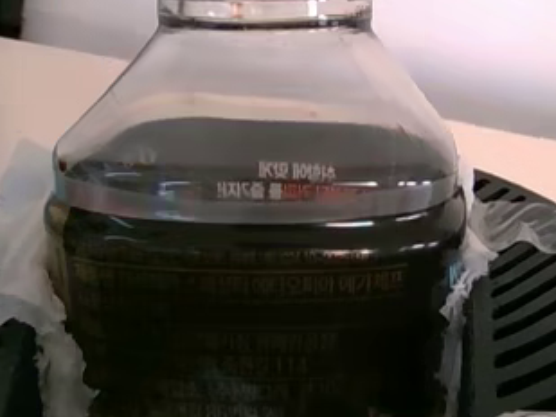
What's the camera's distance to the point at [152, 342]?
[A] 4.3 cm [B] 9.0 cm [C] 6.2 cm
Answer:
[B] 9.0 cm
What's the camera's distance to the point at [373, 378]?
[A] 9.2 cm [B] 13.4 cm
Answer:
[A] 9.2 cm
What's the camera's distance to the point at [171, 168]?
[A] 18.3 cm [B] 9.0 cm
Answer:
[B] 9.0 cm
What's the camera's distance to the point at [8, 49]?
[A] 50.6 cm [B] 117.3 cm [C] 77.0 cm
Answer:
[A] 50.6 cm
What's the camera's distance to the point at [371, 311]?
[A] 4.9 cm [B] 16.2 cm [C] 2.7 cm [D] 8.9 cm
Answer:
[D] 8.9 cm
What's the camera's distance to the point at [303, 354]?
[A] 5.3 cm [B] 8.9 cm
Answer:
[B] 8.9 cm
